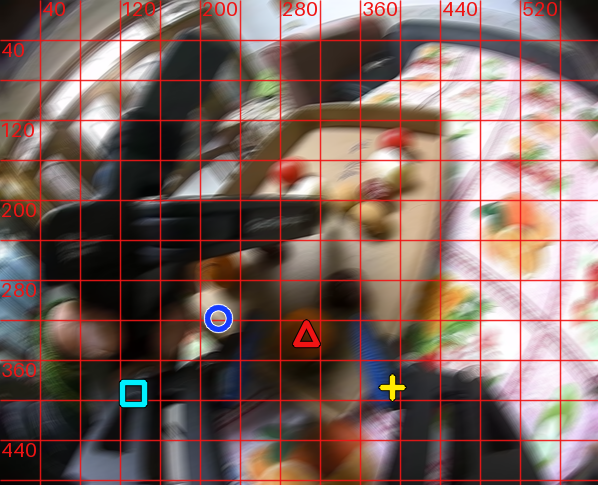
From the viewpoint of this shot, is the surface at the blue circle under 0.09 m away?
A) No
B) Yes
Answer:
A) No
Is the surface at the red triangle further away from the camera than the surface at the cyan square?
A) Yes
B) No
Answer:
A) Yes
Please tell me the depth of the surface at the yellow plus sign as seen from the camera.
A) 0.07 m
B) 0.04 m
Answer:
A) 0.07 m
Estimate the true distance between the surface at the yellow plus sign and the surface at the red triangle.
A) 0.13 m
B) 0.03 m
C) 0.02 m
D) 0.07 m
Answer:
D) 0.07 m
